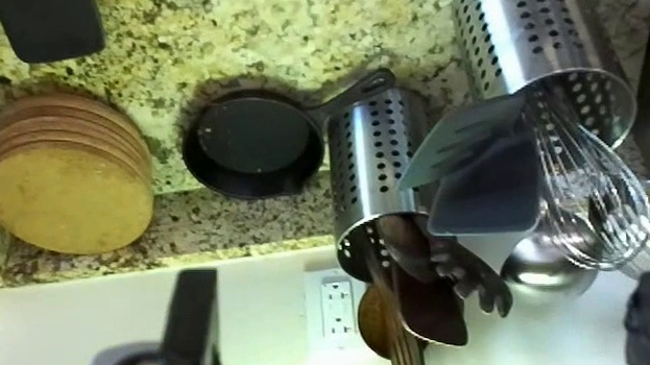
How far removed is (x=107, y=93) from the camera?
2.668ft

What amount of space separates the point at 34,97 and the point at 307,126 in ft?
0.958

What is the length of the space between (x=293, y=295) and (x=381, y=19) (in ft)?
0.991

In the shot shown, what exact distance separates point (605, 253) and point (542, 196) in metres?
0.110

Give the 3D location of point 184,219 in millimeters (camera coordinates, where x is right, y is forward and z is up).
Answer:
(-167, 897, -44)

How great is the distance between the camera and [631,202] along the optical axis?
63.5cm

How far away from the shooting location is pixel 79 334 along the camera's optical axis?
0.834 metres

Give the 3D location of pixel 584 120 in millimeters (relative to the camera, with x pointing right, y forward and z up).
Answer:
(214, 651, 50)

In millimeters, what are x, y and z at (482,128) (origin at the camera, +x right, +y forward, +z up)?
(114, 567, 38)

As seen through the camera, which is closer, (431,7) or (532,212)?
(532,212)

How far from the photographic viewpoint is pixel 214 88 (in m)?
0.814

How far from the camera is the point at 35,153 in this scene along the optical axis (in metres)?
0.761

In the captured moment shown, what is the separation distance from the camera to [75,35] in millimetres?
746

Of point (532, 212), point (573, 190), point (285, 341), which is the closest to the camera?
point (532, 212)

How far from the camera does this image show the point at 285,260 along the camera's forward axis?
86.0cm

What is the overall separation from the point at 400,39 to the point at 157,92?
0.260 metres

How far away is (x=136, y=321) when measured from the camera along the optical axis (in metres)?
0.835

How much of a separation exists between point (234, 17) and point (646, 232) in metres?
0.422

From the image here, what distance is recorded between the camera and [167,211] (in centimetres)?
90.7

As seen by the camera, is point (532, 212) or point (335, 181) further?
point (335, 181)

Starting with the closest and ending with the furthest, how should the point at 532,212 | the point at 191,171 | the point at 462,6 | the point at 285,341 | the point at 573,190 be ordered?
the point at 532,212 < the point at 573,190 < the point at 462,6 < the point at 285,341 < the point at 191,171

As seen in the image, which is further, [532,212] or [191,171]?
[191,171]

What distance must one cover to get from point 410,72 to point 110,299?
0.420 metres
